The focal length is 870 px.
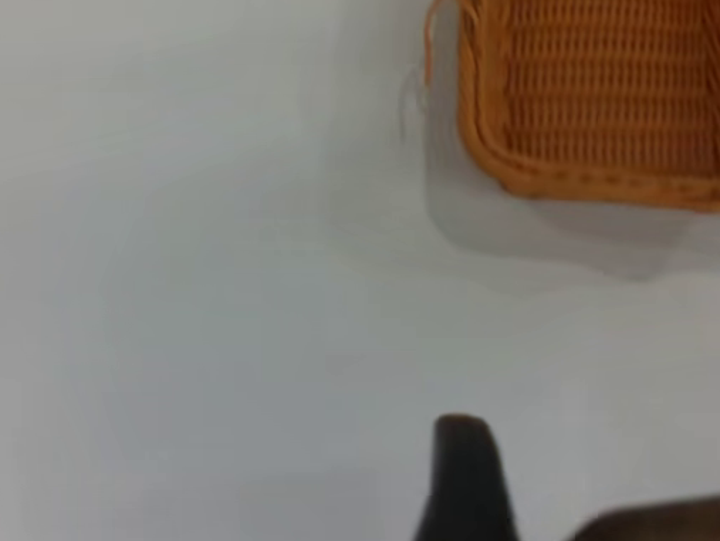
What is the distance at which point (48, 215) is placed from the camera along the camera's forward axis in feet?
1.742

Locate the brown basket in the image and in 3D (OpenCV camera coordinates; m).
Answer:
[608, 70], at (0.158, -0.127, 0.562)

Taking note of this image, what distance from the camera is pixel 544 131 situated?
0.550 meters

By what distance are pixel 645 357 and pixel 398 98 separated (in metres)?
0.219

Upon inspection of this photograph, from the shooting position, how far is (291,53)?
22.43 inches

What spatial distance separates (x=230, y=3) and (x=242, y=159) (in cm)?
11.4

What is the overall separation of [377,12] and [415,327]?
217 millimetres

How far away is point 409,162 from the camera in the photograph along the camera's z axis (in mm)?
548

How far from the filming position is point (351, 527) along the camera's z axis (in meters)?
0.478

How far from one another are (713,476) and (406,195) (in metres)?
0.237

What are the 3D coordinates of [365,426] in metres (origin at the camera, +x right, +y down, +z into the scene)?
(0.003, 0.089, 0.495)

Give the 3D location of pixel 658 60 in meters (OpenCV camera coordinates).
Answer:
(0.190, -0.134, 0.567)

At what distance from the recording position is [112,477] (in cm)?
48.3

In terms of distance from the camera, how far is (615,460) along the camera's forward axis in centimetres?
49.2

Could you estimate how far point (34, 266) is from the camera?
521 mm
